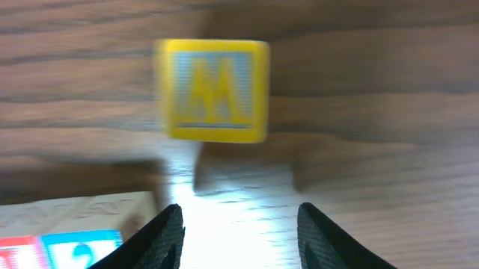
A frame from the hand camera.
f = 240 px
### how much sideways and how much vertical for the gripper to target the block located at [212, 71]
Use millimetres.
Left 7 millimetres / up 58 millimetres

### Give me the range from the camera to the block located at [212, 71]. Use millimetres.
71 millimetres

